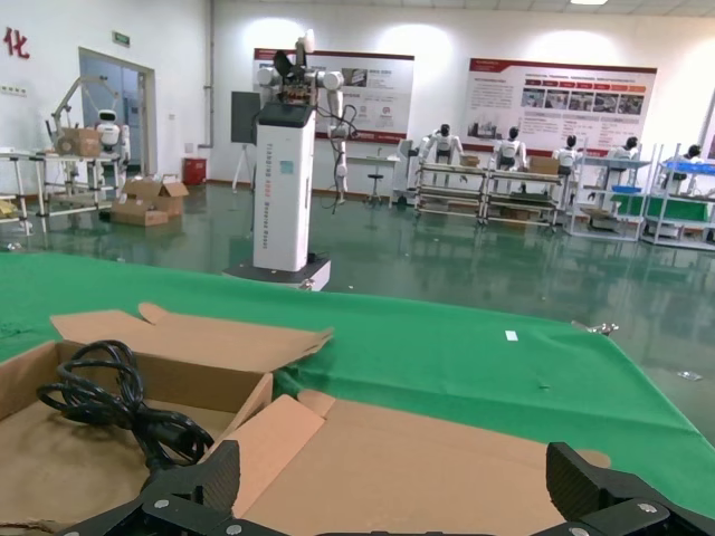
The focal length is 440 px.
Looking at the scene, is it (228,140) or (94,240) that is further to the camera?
(228,140)

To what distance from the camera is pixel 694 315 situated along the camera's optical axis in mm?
3165

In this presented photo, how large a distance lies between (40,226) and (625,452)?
198.65 inches

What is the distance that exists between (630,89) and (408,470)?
7.33 m

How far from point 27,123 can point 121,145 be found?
0.87 meters

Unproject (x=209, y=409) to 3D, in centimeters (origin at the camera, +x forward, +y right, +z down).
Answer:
(45.5, -15.7, 14.5)

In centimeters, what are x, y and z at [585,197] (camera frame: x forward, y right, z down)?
(593.0, 308.1, -100.2)

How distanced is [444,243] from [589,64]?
12.237 feet

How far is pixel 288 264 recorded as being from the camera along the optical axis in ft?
8.58

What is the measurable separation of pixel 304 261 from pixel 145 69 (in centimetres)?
478.5

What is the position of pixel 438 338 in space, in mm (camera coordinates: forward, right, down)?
(669, 120, 104)

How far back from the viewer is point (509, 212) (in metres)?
6.15

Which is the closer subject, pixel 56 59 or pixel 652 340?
pixel 652 340

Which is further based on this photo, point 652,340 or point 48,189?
point 48,189

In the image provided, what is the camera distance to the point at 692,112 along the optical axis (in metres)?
6.00

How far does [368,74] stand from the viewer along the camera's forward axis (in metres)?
6.46

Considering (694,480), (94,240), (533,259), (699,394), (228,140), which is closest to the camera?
(694,480)

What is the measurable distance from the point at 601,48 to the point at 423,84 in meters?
2.47

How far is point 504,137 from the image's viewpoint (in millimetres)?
6436

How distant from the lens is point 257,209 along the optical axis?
2.52 metres

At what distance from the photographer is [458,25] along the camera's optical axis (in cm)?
618.6

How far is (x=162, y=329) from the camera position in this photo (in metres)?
0.62

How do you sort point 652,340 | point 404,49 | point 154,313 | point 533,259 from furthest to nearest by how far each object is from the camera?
point 404,49, point 533,259, point 652,340, point 154,313
